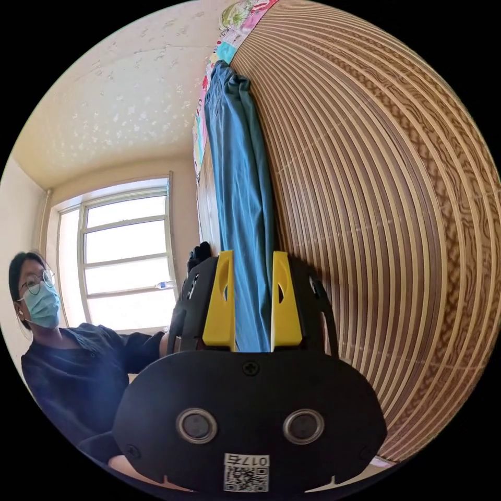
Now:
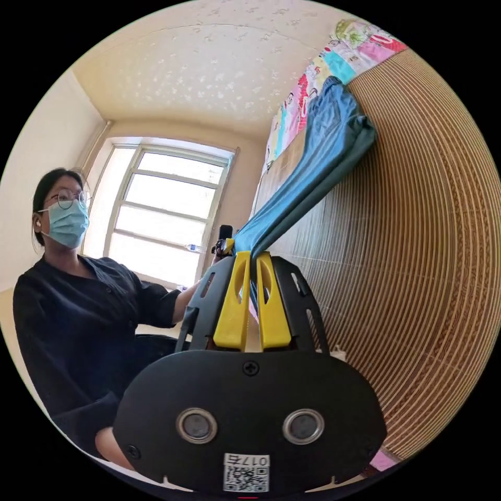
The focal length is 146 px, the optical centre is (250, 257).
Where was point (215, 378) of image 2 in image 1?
on the gripper
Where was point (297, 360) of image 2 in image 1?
on the gripper
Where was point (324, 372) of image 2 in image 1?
on the gripper
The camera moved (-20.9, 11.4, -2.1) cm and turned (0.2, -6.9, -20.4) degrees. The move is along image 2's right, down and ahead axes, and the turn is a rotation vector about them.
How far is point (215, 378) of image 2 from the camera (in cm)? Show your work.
Match in image 1: it moves with the camera, so can't triangulate
Estimated depth: about 4.0 cm
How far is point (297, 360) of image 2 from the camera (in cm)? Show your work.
Match in image 1: it moves with the camera, so can't triangulate
Estimated depth: about 4.6 cm
